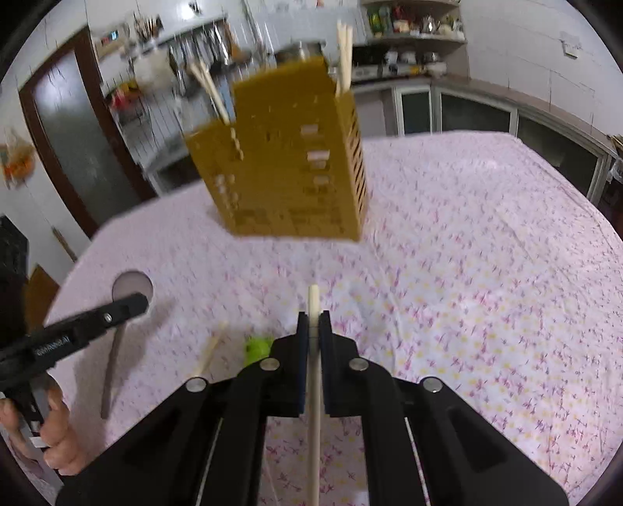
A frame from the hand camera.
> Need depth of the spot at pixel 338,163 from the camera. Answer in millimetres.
172 mm
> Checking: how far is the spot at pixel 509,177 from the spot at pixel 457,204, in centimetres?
12.2 cm
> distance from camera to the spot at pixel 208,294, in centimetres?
21.5 cm
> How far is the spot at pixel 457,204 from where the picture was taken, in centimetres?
21.8 cm
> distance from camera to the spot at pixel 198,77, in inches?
7.8 in
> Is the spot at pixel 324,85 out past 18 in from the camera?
No
